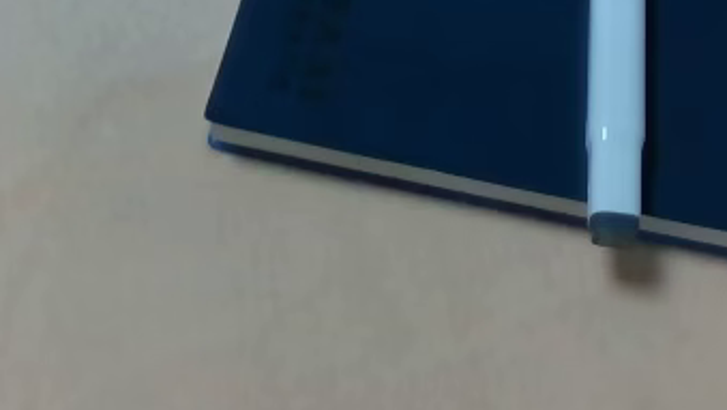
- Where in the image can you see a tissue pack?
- not found
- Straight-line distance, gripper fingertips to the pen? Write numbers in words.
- twenty-seven centimetres
